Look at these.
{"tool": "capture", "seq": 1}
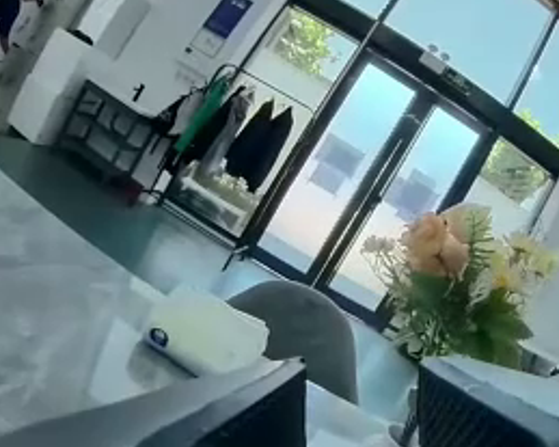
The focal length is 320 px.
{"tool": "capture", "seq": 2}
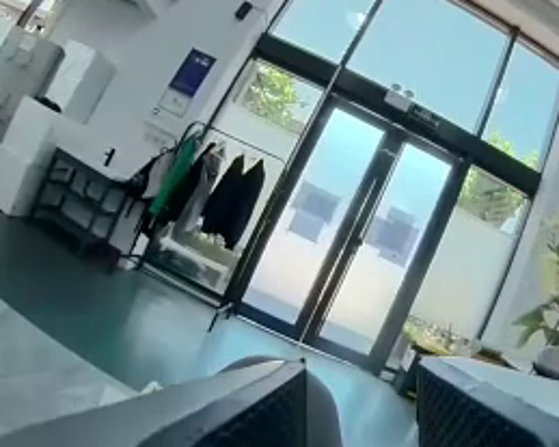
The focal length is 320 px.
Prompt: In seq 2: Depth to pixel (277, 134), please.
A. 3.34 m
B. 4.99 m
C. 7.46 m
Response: A

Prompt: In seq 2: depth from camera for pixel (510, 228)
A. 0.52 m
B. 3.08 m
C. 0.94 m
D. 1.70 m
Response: B

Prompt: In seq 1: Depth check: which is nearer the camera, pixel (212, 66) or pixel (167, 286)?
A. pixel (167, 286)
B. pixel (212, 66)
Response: A

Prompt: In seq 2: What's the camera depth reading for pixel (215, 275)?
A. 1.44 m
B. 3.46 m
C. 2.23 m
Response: B

